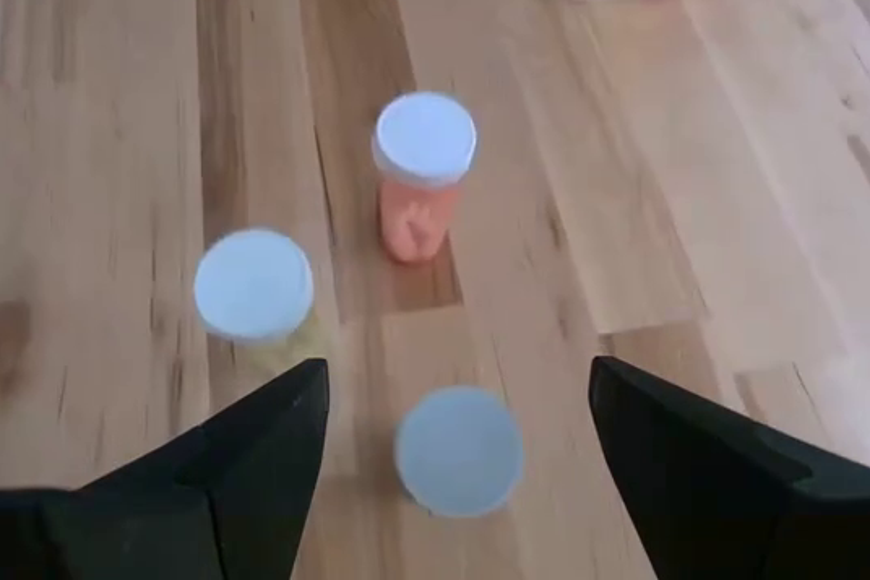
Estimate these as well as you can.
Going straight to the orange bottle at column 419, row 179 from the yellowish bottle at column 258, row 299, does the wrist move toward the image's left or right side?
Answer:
Right.
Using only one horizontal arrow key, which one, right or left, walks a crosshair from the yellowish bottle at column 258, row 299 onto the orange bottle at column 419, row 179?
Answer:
Right.
